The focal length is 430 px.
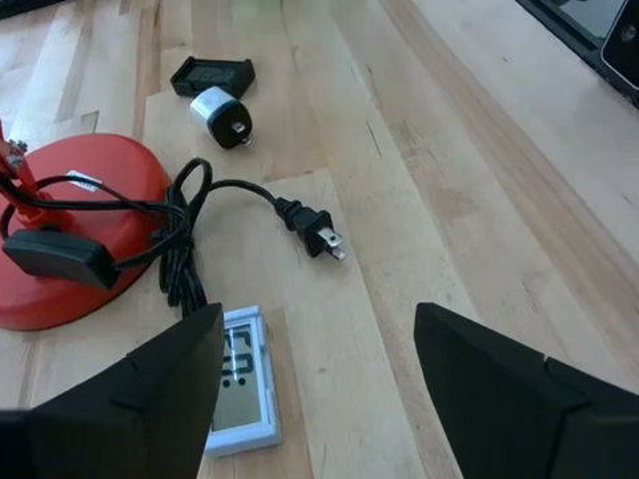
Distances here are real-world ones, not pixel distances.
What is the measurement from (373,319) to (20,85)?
1.420ft

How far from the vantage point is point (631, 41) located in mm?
263

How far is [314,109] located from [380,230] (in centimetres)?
12.2

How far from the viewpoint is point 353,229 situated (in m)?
0.247

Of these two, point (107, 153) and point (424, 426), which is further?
point (107, 153)

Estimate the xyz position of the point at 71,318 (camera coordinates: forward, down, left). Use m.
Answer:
(0.232, 0.045, 0.140)

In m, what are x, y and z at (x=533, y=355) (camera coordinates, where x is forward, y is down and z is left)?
(0.079, 0.021, -0.037)

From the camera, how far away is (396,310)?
0.214 meters

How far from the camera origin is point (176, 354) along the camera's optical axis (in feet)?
0.240

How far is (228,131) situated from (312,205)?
0.084m

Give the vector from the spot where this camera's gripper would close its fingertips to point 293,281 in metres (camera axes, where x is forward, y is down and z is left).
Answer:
(0.122, 0.002, 0.015)

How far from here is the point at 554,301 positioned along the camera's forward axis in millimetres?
207

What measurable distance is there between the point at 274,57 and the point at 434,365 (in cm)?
33.3

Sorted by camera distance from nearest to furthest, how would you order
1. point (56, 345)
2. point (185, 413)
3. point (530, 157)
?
point (185, 413) < point (56, 345) < point (530, 157)

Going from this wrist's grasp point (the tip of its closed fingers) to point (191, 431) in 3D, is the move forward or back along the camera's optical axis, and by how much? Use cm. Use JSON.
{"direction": "back", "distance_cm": 3.3}

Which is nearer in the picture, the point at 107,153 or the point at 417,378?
the point at 417,378

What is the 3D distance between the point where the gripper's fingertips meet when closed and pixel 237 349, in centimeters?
10.1

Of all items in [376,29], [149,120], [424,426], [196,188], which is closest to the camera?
[424,426]

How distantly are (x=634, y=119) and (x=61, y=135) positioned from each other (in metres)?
0.411

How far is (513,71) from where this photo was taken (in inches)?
12.23

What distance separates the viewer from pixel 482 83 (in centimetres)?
30.8

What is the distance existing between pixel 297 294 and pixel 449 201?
0.101 metres

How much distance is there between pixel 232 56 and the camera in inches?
14.97

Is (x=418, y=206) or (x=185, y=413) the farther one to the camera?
(x=418, y=206)

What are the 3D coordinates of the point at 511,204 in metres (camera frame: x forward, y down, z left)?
(0.243, -0.019, -0.104)

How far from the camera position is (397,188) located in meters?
0.261

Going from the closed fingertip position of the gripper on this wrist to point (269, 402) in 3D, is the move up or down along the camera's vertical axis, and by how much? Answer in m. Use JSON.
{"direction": "down", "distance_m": 0.050}
